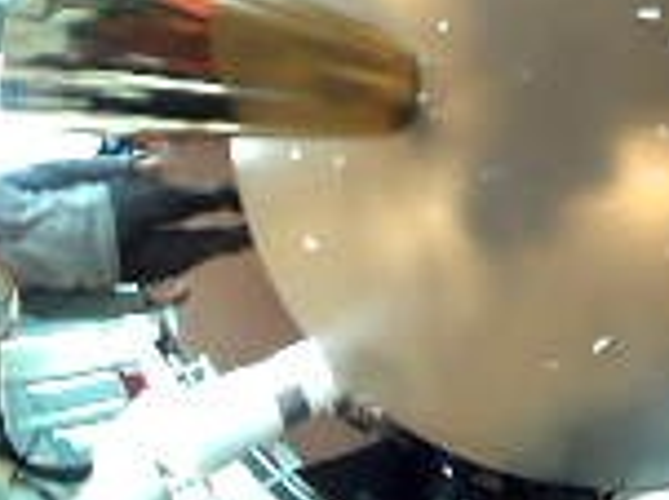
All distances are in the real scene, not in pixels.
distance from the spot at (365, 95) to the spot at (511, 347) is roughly 9.1 in
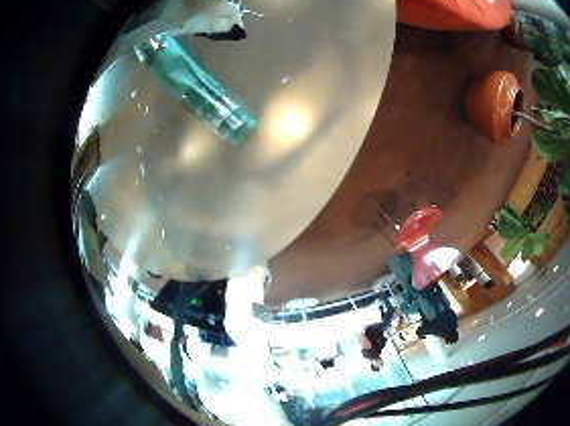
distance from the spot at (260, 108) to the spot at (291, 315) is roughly 147.4 in
